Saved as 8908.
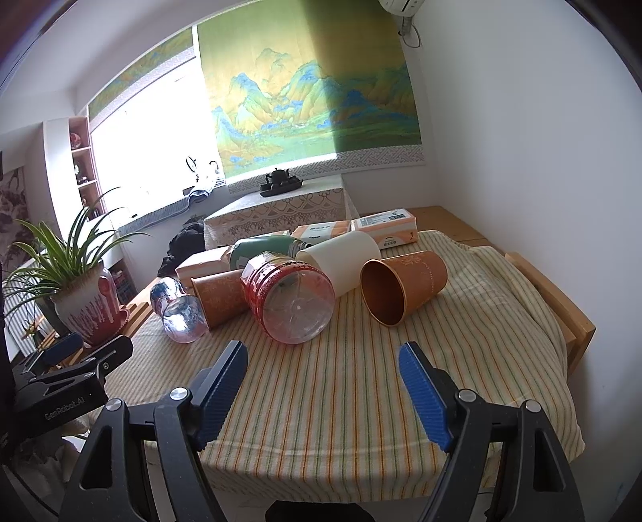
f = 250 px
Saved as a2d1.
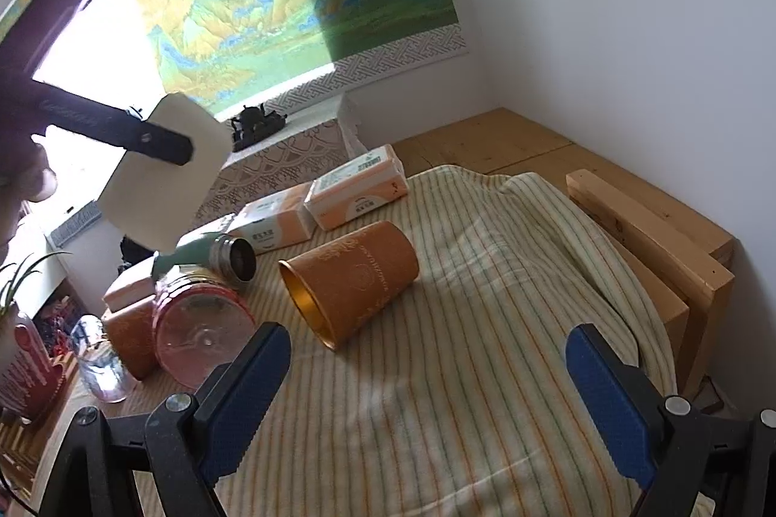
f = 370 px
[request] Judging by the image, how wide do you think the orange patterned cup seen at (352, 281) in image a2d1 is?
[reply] 6 cm
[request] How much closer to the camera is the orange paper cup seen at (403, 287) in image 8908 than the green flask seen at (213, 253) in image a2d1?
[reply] 10 cm
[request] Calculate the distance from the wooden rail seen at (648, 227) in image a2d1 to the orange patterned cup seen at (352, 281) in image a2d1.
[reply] 26 cm
